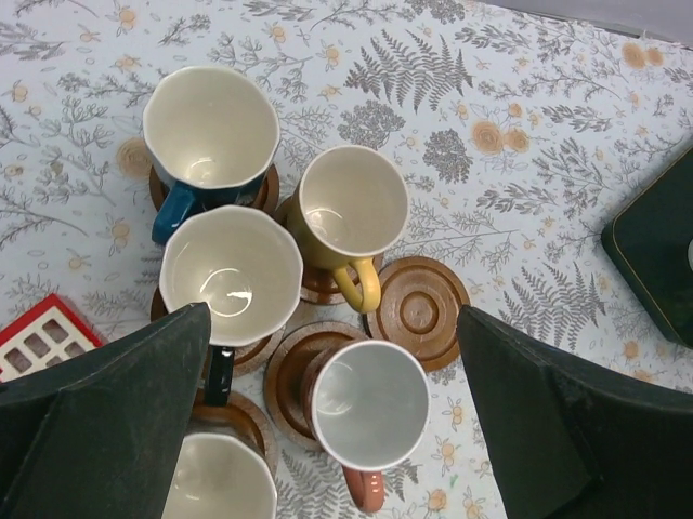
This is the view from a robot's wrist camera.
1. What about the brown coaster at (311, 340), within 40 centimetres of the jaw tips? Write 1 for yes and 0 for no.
1
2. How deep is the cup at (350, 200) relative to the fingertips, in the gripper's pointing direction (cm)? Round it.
Approx. 17 centimetres.
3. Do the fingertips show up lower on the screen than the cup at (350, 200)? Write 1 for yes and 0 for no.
1.
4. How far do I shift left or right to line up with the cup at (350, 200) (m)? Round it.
Just about 0.01 metres to the right.
